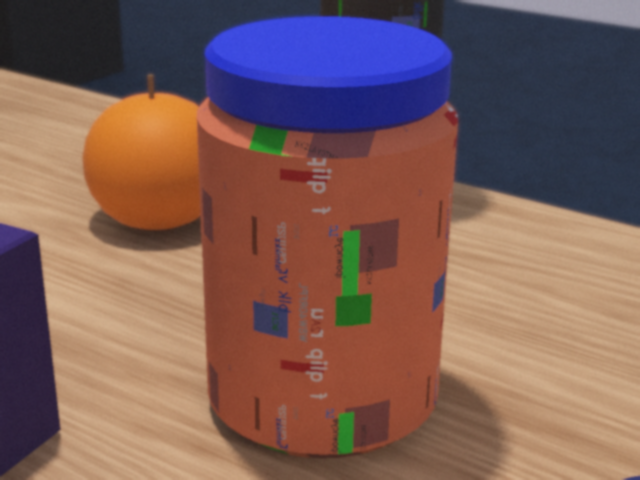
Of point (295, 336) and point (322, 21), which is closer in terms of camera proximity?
point (295, 336)

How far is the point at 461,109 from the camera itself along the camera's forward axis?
359.6 cm

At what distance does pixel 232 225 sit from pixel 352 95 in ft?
0.168

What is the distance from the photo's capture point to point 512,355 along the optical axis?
36.7cm

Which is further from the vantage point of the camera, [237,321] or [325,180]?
[237,321]

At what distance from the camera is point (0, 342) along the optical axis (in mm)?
288

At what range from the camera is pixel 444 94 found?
0.282 meters

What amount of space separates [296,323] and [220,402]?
47 millimetres

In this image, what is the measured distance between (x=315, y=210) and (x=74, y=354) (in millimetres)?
135

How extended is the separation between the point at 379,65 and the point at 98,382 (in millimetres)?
151

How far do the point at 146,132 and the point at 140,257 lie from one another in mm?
52

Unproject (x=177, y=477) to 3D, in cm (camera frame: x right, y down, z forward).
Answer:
(-4.2, 6.9, 30.3)

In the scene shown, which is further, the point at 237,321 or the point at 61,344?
the point at 61,344

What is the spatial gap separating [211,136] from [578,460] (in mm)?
147

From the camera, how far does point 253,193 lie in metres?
0.274

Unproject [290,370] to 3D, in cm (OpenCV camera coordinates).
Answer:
(-0.8, 3.7, 29.3)

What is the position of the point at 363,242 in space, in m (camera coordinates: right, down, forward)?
(0.012, 0.001, 0.276)

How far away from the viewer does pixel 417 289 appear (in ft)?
0.959

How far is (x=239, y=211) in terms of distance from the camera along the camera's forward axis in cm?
28.0

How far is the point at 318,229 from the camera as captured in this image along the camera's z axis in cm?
27.3

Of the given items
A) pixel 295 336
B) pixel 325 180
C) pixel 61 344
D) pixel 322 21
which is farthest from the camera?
pixel 61 344

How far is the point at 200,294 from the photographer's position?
405 mm

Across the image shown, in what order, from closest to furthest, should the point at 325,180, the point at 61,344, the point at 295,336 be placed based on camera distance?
1. the point at 325,180
2. the point at 295,336
3. the point at 61,344
